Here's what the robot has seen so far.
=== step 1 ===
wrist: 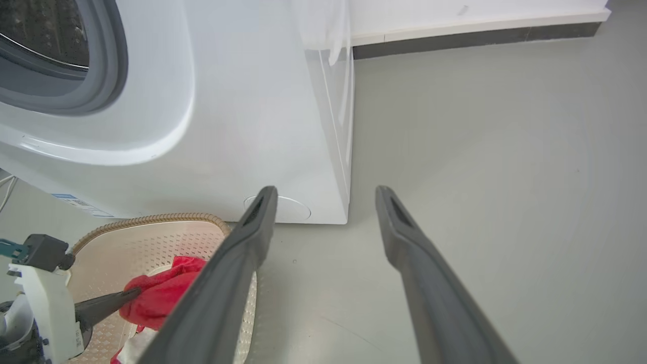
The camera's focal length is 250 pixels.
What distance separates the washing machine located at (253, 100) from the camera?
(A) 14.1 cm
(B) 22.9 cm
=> B
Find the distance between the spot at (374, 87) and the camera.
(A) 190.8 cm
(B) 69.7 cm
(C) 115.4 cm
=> B
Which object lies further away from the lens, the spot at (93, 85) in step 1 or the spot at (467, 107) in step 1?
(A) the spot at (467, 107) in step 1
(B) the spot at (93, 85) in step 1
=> A
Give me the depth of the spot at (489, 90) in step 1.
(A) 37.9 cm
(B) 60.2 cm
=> B
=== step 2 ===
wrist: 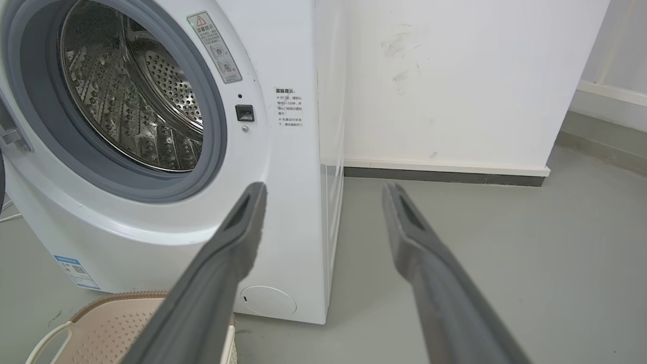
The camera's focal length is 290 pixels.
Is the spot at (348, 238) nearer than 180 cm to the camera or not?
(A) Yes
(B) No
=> A
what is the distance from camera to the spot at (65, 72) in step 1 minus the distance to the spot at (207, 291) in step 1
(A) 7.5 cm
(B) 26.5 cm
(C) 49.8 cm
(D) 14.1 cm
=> B
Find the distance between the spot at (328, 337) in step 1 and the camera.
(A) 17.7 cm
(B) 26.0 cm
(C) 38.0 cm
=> C
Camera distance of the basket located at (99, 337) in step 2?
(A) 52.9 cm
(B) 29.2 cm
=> A
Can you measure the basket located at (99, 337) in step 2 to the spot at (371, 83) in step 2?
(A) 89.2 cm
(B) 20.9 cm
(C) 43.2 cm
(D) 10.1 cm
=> A
